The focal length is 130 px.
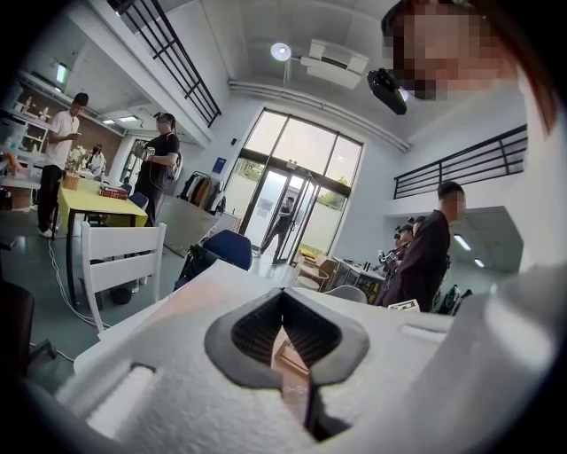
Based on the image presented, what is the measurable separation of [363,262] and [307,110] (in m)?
4.934

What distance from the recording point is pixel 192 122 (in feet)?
8.196

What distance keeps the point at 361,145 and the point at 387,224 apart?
8.862ft

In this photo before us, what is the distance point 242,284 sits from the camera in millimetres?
547

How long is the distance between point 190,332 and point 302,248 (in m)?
3.705

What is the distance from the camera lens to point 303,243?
381.6cm

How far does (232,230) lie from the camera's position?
3.318 m

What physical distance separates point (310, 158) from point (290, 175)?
0.858 meters

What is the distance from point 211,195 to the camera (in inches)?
122.39

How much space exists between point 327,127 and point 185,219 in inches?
190.13

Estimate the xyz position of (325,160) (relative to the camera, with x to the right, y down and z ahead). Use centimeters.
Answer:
(131.5, -195.9, 380.1)

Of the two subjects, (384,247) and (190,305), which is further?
(384,247)

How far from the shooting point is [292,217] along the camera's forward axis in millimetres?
3795

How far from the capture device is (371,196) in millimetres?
3462

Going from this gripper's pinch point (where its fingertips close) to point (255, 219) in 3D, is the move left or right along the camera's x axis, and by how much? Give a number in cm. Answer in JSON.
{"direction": "left", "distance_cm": 80.6}

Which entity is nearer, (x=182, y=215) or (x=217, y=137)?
(x=182, y=215)

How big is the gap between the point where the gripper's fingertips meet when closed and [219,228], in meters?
3.528

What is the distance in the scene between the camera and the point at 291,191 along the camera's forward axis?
3825 millimetres

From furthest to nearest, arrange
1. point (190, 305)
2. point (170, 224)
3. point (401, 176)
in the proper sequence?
point (401, 176), point (170, 224), point (190, 305)

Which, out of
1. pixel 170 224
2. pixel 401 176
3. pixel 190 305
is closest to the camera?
pixel 190 305

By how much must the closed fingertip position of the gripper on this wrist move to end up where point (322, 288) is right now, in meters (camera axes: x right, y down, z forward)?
(0.883, 1.436, 2.700)

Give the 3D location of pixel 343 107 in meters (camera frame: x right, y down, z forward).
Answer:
(1.769, -3.399, 2.995)

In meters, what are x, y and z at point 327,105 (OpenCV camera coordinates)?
(1.323, -3.506, 3.117)

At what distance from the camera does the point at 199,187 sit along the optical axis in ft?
9.858

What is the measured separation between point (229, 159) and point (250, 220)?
6.164 ft

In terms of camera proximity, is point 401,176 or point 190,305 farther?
point 401,176

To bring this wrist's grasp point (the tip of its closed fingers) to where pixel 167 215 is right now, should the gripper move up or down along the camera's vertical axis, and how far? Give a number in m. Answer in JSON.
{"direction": "up", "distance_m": 0.235}
